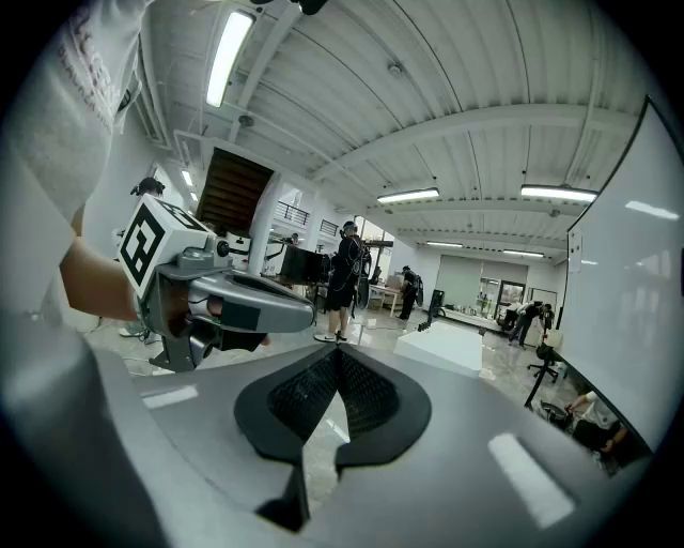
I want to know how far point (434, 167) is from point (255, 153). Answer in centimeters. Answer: 291.0 centimeters
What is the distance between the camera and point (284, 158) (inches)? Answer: Approximately 98.9 inches.
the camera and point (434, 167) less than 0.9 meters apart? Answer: No.
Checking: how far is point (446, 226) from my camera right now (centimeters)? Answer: Somewhere near 401.1 centimeters.
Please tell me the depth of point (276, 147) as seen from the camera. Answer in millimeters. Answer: Point (276, 147) sits about 2334 millimeters away.
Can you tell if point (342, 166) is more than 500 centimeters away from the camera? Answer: No.
